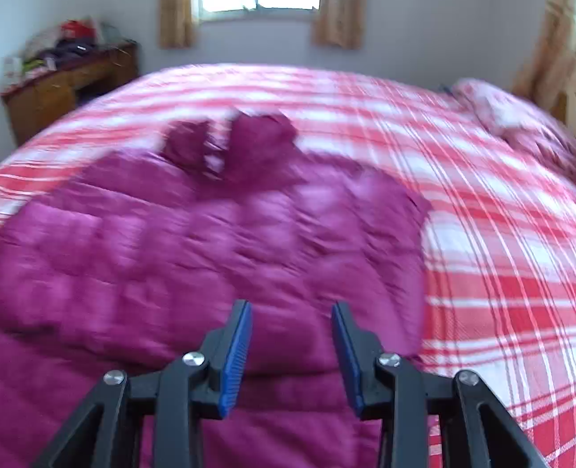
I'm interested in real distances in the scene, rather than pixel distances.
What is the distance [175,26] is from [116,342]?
2.426m

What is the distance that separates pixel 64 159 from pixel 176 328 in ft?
1.648

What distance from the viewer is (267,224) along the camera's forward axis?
0.232m

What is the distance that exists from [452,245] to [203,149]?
1.017 ft

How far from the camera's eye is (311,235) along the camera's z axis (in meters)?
0.220

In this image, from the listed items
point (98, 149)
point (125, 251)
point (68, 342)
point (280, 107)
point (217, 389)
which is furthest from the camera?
point (280, 107)

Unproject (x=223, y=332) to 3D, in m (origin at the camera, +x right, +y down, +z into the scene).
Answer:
(-0.023, 0.036, 0.092)

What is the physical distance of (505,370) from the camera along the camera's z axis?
157mm

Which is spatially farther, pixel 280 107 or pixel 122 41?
pixel 122 41

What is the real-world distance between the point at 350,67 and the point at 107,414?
2.223 meters

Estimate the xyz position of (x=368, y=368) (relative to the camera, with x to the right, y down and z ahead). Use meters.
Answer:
(0.025, 0.041, 0.073)

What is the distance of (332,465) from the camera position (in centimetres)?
10.2

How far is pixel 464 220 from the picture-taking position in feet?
1.001

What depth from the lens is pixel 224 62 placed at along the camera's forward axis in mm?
1896

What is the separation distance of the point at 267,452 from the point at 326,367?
5.9 cm

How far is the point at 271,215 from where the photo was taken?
0.239m

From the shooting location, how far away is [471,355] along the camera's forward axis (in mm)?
172

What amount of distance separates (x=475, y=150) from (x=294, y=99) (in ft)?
1.536

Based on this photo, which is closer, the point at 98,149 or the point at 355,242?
the point at 355,242

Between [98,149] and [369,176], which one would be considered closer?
[369,176]

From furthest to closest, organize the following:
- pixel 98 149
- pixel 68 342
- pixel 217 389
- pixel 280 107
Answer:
pixel 280 107 > pixel 98 149 > pixel 68 342 > pixel 217 389

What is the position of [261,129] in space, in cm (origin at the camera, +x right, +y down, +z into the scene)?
(-3.1, -12.3, 30.4)

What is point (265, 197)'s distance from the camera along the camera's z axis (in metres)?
0.261
